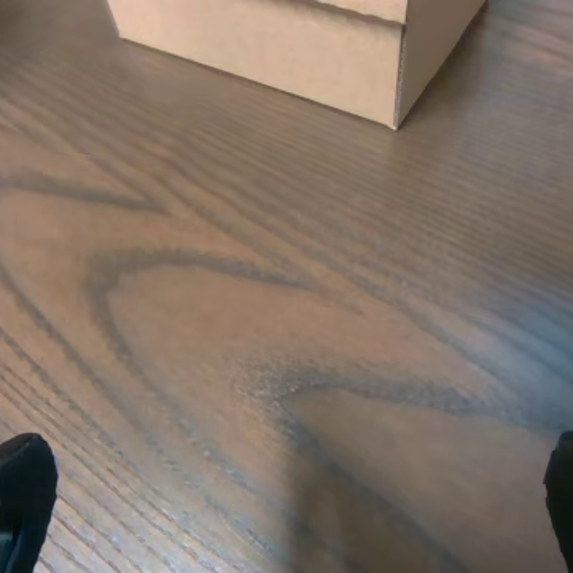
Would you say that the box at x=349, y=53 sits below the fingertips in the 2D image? no
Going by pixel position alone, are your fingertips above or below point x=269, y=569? above
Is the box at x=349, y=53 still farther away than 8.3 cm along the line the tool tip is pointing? yes
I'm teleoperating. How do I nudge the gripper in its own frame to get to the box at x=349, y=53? 2.4 cm to the right, 7.0 cm up, 18.4 cm forward
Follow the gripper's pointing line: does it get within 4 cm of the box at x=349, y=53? no
